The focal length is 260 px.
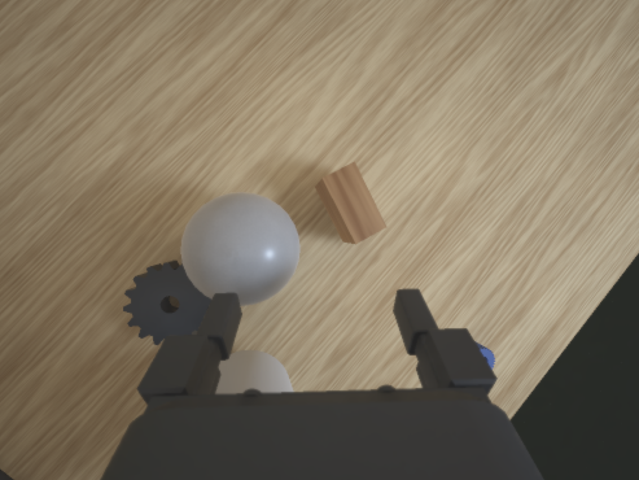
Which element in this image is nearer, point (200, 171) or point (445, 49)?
point (200, 171)

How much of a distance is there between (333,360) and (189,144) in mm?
189

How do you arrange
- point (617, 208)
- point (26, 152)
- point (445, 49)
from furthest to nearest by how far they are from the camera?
point (617, 208)
point (445, 49)
point (26, 152)

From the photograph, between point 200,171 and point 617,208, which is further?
point 617,208

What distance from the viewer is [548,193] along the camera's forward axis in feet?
0.746

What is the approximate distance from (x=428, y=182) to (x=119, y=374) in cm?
26.5

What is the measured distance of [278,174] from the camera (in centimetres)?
19.1

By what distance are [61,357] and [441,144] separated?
1.025 ft

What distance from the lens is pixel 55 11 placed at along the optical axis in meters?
0.167

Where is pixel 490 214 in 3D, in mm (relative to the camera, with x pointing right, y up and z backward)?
(145, 21, -219)

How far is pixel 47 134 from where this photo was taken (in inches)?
6.64

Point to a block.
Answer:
(350,204)

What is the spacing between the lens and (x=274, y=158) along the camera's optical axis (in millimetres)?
191

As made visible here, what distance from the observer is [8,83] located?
0.165 meters

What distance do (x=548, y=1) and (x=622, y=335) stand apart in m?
0.563

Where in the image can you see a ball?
[240,248]

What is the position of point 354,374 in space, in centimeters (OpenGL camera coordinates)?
(2.8, -10.6, -20.6)

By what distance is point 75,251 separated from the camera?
0.173m

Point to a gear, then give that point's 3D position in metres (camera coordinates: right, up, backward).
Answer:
(160, 308), at (-0.102, -0.044, -0.169)

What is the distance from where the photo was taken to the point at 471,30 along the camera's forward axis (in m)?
0.211
